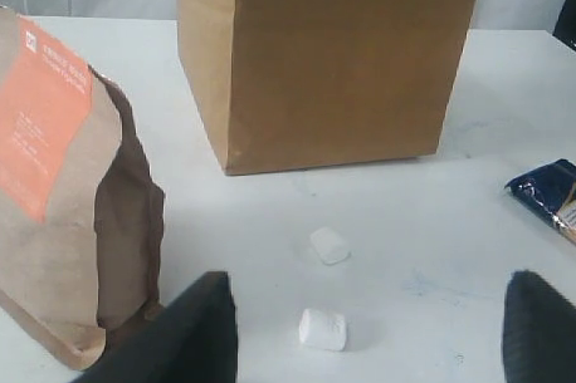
Operator: How far in front of the end effector tip, along its axis, is the brown pouch? Tell me briefly.
Robot: Close to 17.0 centimeters.
Operator: What's the left-right and up-down distance between where the gripper is pointing and the brown paper bag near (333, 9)? Reply in plain English.
Robot: Needs 2.4 centimeters left and 0.7 centimeters up to point at the brown paper bag.
Operator: Would a 90 centimeters advance of the TCP along its approach vector fall short of the brown paper bag? Reply YES or NO.
Robot: NO
Operator: I need to center on the brown pouch. Shift left or right? Tell me briefly.
Robot: Left, I think.
